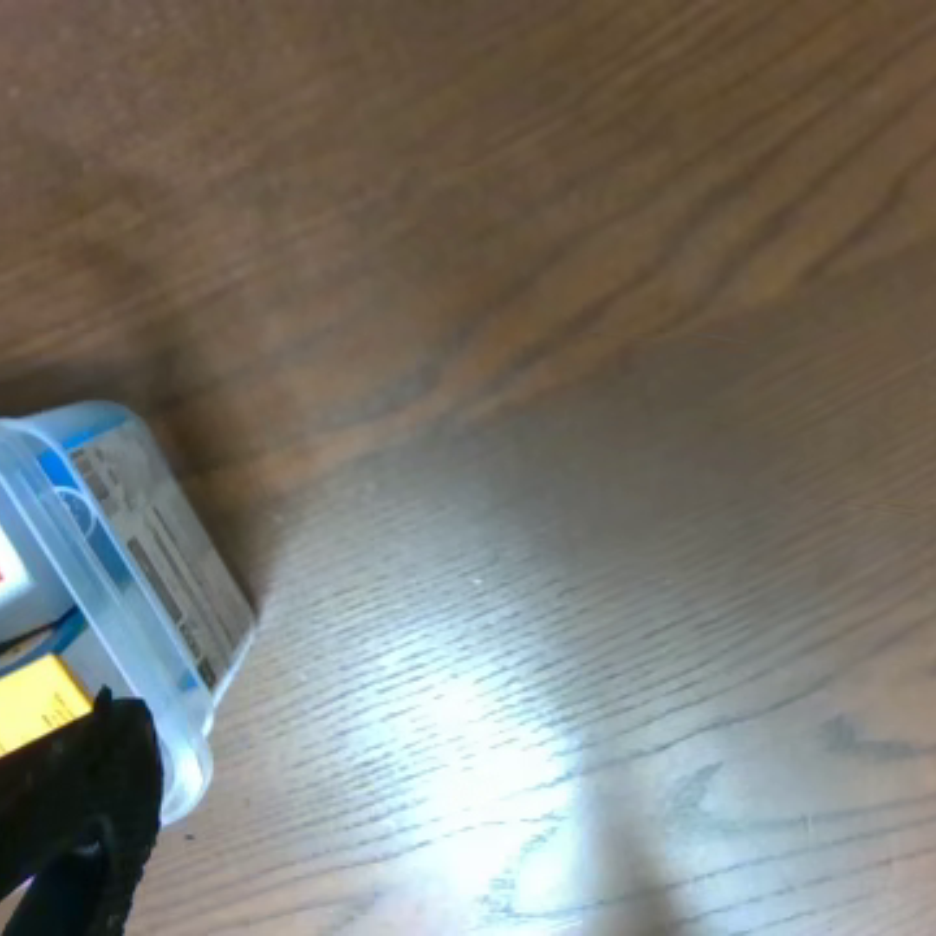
Tell me how far the end effector's fingertips are from the yellow box @ (29, 700).
=> roughly 22.5 centimeters
Relative to my gripper, is the container @ (94, 508) on the left or the right?
=> left
How much reach is still needed along the approach axis to get level with the container @ (94, 508)?
=> roughly 15.3 centimeters
